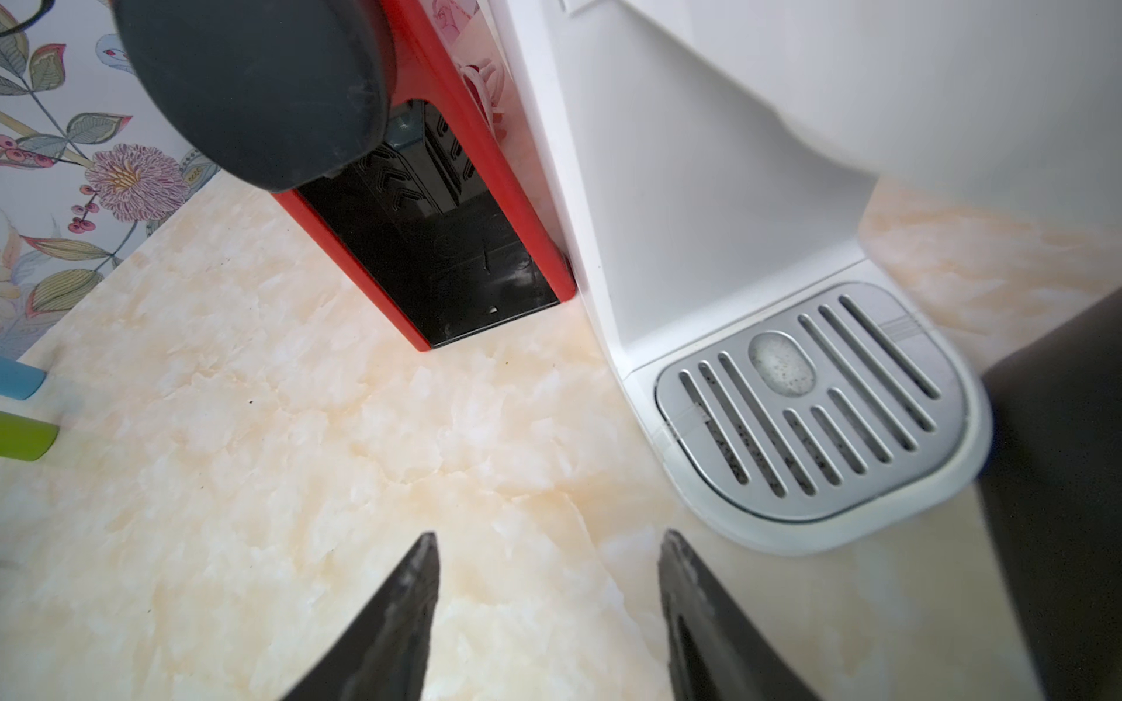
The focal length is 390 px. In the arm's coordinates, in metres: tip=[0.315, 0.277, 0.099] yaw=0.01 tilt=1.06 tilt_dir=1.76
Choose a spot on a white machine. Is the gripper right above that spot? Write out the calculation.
White machine: at (812, 410)
Going straight down, the gripper lands at: (609, 580)
Gap right in the image ≈ 0.087 m
Gap up in the image ≈ 0.053 m
Image right, in the arm's axes = (cos(yaw), sin(yaw)) = (cos(0.01), sin(0.01)) = (1.000, 0.010)
Image up, in the arm's axes = (-sin(yaw), cos(yaw)) = (-0.010, 1.000)
Move = gap right × image right + gap up × image up = 0.087 × (1.000, 0.010) + 0.053 × (-0.010, 1.000) = (0.086, 0.054) m
Target = tip + move = (0.315, 0.277) + (0.086, 0.054) = (0.401, 0.331) m
Length of the move = √(0.086² + 0.054²) = 0.102 m
Lined up (within 0.02 m)? 0.102 ≥ 0.02, so no
